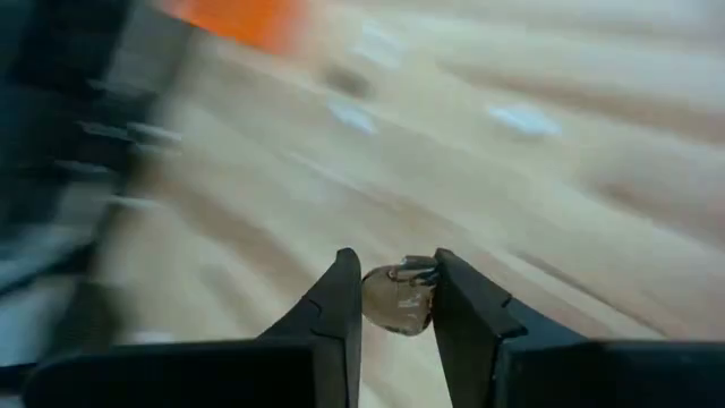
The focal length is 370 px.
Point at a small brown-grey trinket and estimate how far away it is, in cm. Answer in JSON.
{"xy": [397, 299], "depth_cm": 9.7}
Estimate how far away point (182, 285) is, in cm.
39.2
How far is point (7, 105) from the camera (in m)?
0.422
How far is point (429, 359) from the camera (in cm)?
22.6
